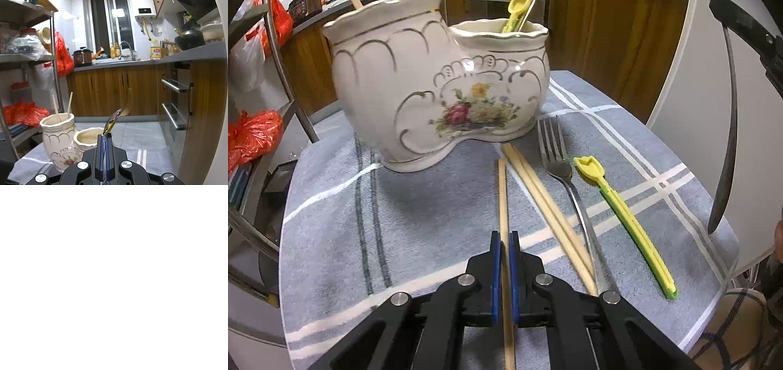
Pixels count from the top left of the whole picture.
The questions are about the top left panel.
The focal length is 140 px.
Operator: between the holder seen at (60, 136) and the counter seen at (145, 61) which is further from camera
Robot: the counter
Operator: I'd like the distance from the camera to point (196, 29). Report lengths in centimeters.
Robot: 127.1 cm
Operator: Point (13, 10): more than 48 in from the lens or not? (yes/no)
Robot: no
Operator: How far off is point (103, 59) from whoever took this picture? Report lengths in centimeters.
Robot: 225.3 cm
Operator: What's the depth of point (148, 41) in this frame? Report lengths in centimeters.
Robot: 203.6 cm
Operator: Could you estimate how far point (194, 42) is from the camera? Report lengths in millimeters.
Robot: 883 mm
